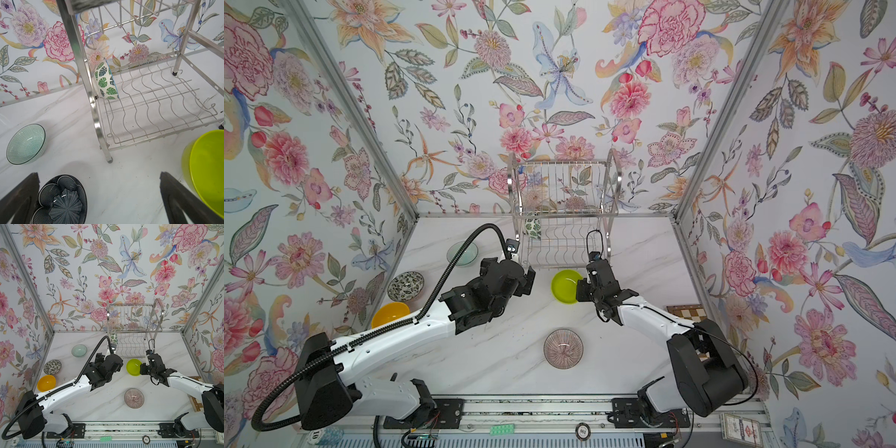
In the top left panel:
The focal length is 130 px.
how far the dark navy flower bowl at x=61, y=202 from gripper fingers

around 26.3 centimeters

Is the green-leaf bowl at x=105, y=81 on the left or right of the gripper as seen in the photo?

right

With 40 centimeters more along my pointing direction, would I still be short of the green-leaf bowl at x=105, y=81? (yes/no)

no

